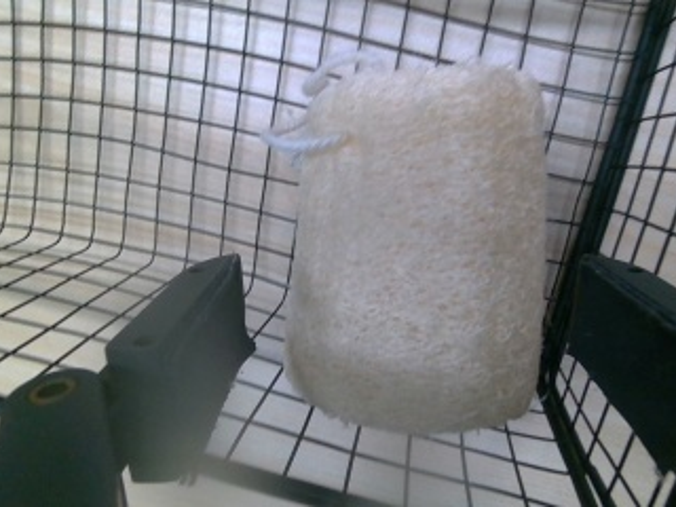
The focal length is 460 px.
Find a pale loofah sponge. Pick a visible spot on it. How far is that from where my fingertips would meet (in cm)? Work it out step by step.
Where the fingertips would meet: pixel (403, 279), depth ≈ 11.2 cm
Pale loofah sponge: pixel (415, 322), depth ≈ 9.6 cm
Forward = object depth - fingertip depth = 9.6 - 11.2 = -1.6 cm
Right of the fingertips ≈ 0.1 cm
Down from the fingertips ≈ 0.8 cm
Distance = sqrt(forward^2 + right^2 + down^2) = sqrt((-1.6)^2 + 0.1^2 + 0.8^2) = 1.8 cm
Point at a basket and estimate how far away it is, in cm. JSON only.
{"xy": [104, 178], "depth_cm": 17.3}
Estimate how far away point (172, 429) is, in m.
0.07
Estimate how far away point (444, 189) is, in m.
0.09
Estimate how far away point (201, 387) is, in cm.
7.4
